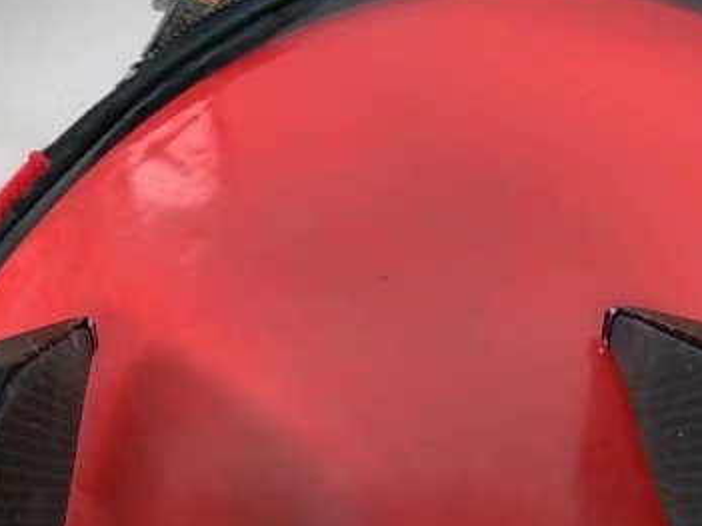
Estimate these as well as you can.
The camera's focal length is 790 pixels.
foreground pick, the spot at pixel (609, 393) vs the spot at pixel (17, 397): the spot at pixel (17, 397)
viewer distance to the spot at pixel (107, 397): 4 inches
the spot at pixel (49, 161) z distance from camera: 5 inches
